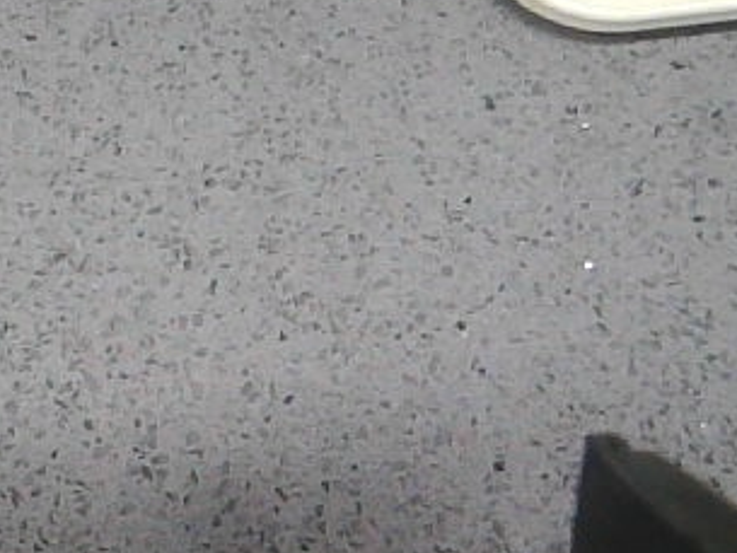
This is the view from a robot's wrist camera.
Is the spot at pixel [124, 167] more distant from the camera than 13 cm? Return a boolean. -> True
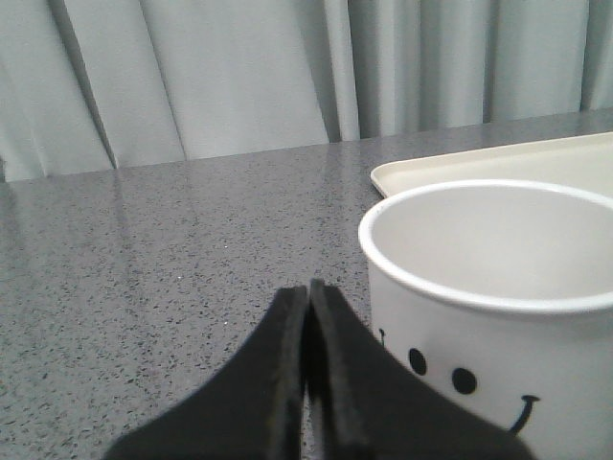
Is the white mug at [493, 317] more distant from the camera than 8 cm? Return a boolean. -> True
